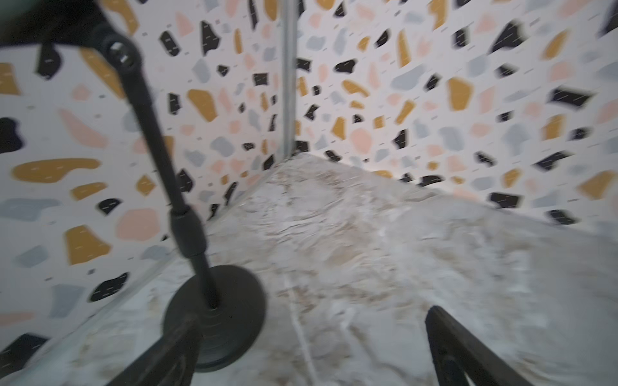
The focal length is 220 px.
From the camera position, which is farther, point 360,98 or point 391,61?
point 360,98

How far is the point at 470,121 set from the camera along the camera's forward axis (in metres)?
0.429

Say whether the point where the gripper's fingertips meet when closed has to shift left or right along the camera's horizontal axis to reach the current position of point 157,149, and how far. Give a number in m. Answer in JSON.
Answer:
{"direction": "left", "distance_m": 0.102}

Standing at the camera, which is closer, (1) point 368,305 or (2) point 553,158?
(1) point 368,305

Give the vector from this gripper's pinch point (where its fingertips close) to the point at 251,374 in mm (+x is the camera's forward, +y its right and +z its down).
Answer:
(122, -54, 113)

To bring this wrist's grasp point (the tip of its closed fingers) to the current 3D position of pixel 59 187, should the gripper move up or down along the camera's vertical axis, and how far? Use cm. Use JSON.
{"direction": "up", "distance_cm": 6.4}

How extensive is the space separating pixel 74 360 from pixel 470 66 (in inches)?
26.51

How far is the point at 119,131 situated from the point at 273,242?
243 millimetres

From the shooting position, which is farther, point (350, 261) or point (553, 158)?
point (553, 158)

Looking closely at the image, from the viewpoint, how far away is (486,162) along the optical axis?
44.9 centimetres

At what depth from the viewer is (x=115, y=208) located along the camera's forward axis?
0.288 meters

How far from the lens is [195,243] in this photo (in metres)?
0.189

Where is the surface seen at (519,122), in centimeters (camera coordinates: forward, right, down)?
(39.8, 39.4, -13.5)

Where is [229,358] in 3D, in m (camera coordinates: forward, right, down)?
(0.220, -0.077, 0.150)

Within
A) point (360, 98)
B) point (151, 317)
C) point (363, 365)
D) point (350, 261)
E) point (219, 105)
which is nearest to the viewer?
point (363, 365)

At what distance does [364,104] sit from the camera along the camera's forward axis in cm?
49.8

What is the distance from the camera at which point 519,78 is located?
37.2 cm

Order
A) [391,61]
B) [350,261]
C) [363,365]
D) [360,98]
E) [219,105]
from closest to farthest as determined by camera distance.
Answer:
[363,365]
[350,261]
[219,105]
[391,61]
[360,98]

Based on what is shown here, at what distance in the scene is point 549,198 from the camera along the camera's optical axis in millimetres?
431

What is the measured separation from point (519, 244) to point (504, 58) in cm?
30.0

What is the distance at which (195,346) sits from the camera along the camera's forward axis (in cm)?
9.1

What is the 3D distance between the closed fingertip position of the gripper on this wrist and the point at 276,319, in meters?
0.187

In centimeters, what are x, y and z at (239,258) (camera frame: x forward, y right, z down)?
(32.3, -9.8, 8.1)

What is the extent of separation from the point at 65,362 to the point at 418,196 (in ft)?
1.889

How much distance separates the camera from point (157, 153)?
151 millimetres

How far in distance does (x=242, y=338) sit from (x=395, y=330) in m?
0.177

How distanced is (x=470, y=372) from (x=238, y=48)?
19.08 inches
